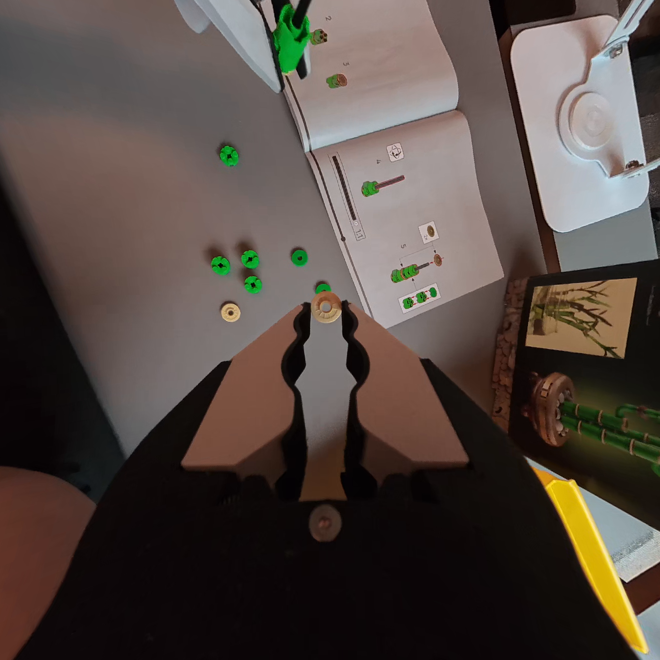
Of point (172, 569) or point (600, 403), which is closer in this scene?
point (172, 569)

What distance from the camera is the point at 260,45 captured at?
0.14 m

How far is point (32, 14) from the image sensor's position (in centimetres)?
22.2

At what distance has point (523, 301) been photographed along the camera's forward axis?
307 millimetres

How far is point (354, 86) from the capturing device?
26.9 cm

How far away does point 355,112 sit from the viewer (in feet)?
0.89

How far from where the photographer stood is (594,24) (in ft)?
1.06

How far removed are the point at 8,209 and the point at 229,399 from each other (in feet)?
0.97

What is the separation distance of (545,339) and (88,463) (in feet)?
1.43

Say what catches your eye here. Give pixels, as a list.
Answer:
- tan disc (326, 308)

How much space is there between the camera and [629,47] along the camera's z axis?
3.862 feet

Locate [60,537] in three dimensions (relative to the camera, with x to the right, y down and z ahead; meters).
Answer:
(-0.197, 0.151, 0.202)

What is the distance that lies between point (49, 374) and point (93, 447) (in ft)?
0.23

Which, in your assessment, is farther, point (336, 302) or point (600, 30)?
point (600, 30)

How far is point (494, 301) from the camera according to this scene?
1.075 feet

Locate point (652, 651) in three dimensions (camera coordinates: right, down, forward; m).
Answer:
(0.466, 0.465, 0.400)

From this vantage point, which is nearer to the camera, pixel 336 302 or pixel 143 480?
pixel 143 480

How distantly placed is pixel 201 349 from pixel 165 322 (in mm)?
40
